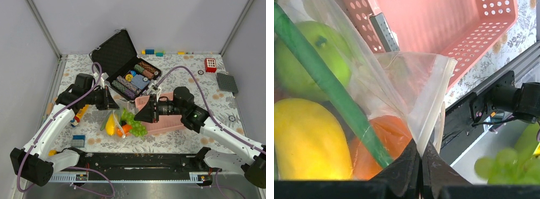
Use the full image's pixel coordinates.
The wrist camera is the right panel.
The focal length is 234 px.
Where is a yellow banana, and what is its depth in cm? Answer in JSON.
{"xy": [309, 140], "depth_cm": 19.6}
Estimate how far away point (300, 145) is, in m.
0.194
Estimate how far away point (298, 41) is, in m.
0.187
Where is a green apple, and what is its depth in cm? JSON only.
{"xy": [295, 77], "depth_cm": 21.8}
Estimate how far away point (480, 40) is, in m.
0.447
